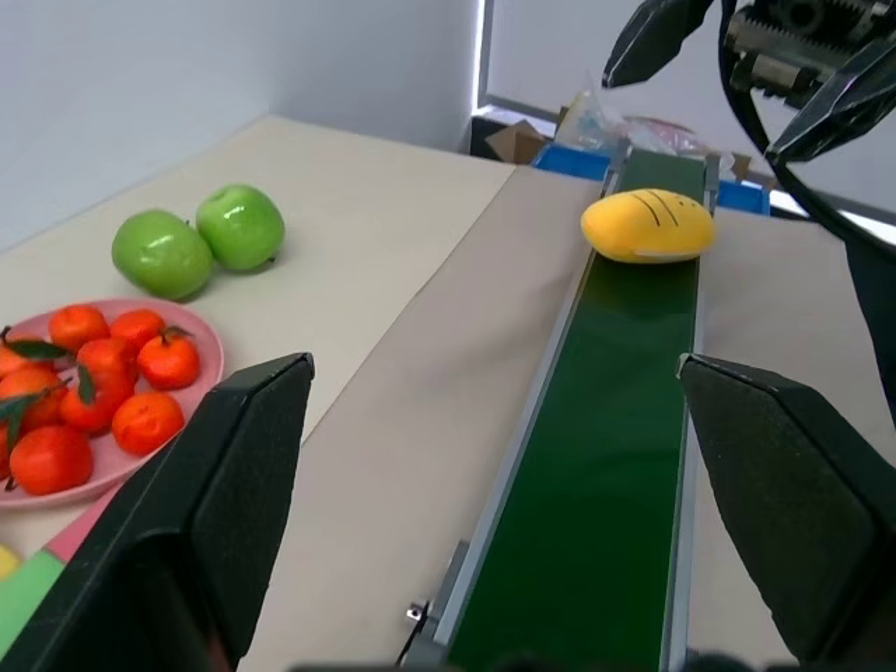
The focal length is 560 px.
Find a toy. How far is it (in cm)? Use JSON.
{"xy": [647, 226], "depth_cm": 39.7}
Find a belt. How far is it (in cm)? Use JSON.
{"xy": [602, 478], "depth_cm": 26.9}
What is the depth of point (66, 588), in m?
0.06
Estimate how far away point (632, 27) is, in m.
0.22
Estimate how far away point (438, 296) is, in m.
0.50
